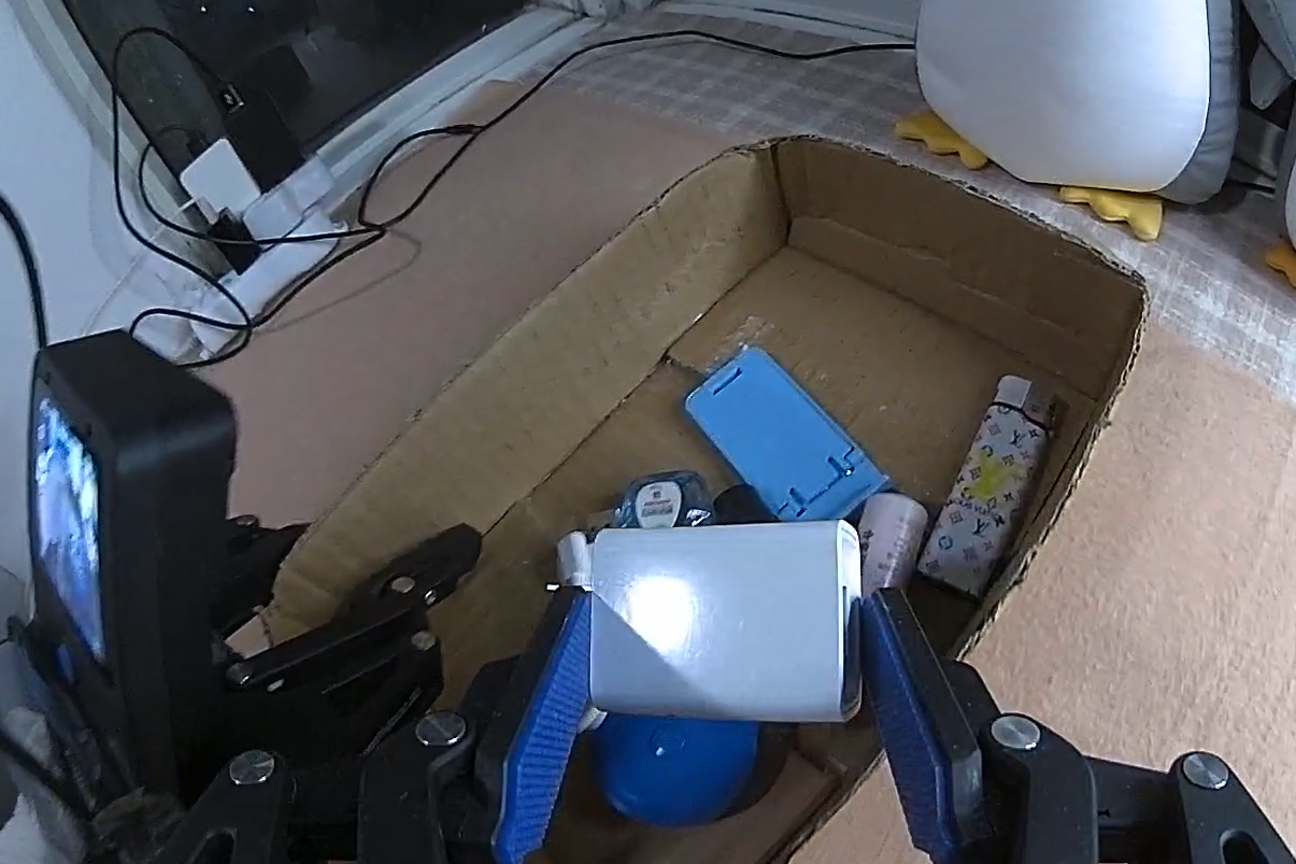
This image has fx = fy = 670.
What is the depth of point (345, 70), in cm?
42.6
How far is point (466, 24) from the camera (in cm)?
48.2
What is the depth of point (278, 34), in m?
0.360
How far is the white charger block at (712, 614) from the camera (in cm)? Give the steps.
Actual span ≈ 3.3 cm
Opposite edges: (710, 526), (716, 717)
Span in pixels = sqrt((716 - 710)^2 + (717 - 526)^2) = 191 px
Depth = focal length * actual span / span in pixels = 670 * 3.3 / 191 = 11.6 cm
